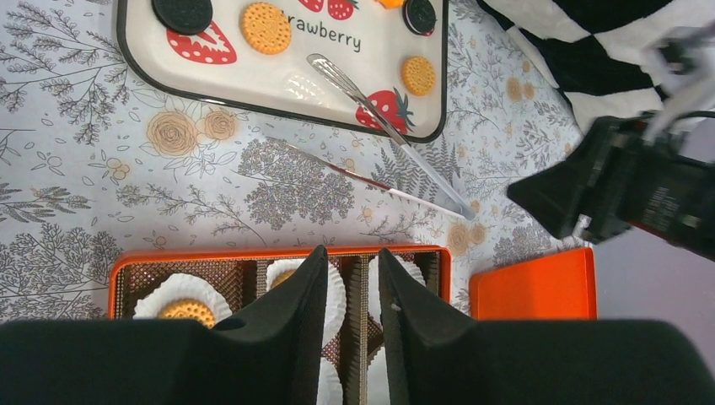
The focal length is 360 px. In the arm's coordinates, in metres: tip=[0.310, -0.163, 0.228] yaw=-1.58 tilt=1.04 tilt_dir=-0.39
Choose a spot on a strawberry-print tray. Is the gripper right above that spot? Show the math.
Strawberry-print tray: at (253, 80)
Spot straight below the gripper: (228, 236)
Offset right in the image ~ 0.017 m
Offset up in the image ~ 0.148 m
Image right, in the arm's axes = (cos(yaw), sin(yaw)) = (cos(-1.58), sin(-1.58)) = (-0.009, -1.000)
Image up, in the arm's axes = (-sin(yaw), cos(yaw)) = (1.000, -0.009)
Move = offset right * image right + offset up * image up = 0.017 * (-0.009, -1.000) + 0.148 * (1.000, -0.009) = (0.148, -0.018) m
Goal = tip + move = (0.310, -0.163) + (0.148, -0.018) = (0.458, -0.181) m
Distance to move = sqrt(0.148**2 + (-0.018)**2) = 0.149 m
Lined up (within 0.02 m)? 0.149 >= 0.02, so no
